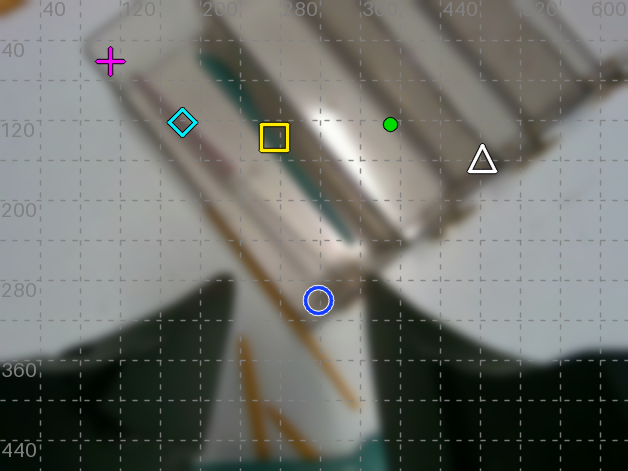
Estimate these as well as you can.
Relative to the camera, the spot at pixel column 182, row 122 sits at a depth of 29.3 cm.
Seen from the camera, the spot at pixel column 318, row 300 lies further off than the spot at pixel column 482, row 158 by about 4.1 cm.
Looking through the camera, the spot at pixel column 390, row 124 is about 30.1 cm away.
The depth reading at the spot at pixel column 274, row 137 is 29.3 cm.
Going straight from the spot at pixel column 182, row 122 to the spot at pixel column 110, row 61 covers 6.0 cm.
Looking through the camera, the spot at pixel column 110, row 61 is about 25.6 cm away.
